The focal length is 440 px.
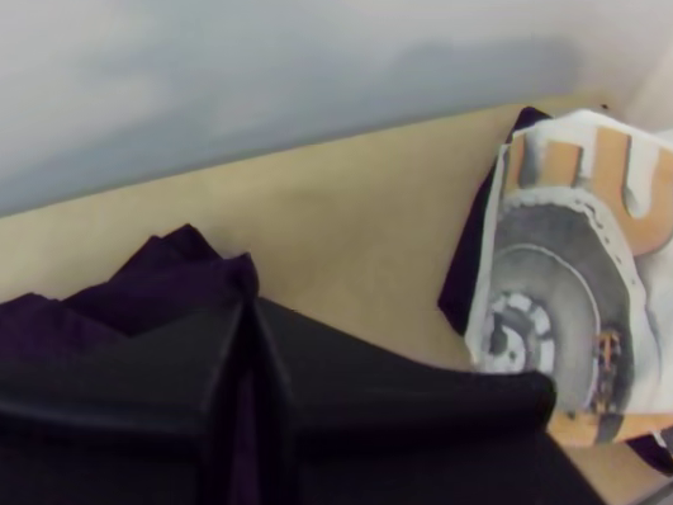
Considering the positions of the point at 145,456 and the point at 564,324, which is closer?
the point at 145,456

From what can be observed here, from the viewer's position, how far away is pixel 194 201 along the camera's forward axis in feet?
0.920

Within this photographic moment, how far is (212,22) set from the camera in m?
0.242

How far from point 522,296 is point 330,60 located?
229 mm

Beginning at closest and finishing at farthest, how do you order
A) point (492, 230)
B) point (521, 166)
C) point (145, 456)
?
point (145, 456), point (521, 166), point (492, 230)

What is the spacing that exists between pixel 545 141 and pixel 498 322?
8.2 cm

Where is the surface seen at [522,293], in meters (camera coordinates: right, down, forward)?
(0.078, 0.019, 0.170)

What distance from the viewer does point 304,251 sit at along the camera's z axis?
0.270 m

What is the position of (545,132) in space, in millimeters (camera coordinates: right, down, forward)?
(99, -51, 181)

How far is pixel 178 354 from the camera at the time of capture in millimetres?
60

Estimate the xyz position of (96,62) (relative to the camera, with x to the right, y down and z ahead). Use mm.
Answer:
(-154, -123, 233)

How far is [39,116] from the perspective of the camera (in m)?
0.248

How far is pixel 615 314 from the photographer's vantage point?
152 millimetres

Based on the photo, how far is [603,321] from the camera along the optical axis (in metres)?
0.152

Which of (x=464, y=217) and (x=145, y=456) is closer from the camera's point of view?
(x=145, y=456)

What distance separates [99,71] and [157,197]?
0.097m

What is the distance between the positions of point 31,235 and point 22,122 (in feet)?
0.281

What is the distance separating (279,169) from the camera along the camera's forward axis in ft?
0.961

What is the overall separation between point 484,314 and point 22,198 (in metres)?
0.373

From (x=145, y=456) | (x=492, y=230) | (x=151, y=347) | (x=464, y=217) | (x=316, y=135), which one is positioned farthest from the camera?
(x=316, y=135)

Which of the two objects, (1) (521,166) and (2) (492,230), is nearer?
(1) (521,166)

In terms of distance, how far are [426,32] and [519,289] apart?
9.30 inches

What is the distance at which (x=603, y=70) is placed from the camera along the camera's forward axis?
1.480ft
